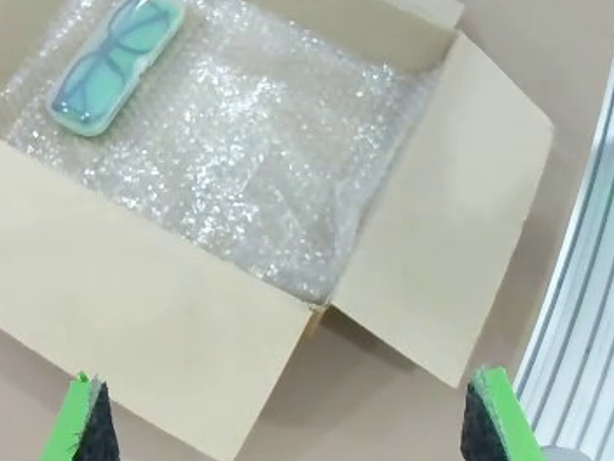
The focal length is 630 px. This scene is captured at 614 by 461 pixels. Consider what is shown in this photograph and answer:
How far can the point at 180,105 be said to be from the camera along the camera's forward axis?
540 mm

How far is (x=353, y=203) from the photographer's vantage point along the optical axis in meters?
0.509

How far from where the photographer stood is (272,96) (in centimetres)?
54.9

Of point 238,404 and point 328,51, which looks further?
point 328,51

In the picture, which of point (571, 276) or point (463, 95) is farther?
point (571, 276)

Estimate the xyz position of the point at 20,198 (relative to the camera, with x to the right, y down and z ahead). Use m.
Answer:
(-0.203, -0.022, 0.418)

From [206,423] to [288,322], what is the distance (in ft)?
0.312

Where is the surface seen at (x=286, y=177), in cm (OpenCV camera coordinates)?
(-1.6, -4.4, 52.5)

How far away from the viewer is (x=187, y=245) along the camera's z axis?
0.402 metres

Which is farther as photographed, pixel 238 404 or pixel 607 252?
pixel 607 252

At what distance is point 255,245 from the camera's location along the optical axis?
1.651 ft

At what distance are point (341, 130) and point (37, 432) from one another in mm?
355

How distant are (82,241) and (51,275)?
0.120 feet

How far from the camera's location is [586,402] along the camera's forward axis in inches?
25.39

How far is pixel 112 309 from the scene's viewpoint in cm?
41.6

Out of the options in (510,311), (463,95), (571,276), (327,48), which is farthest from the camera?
(571,276)

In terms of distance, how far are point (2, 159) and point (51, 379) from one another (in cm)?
17.5

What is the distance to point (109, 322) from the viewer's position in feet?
1.369

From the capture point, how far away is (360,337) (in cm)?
49.4

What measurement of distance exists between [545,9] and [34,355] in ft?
1.993

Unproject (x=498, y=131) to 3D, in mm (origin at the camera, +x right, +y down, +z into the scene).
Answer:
(150, -76, 476)

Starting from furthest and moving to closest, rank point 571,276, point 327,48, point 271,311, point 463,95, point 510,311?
point 571,276 > point 327,48 > point 510,311 > point 463,95 > point 271,311

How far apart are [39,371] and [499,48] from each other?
0.521m
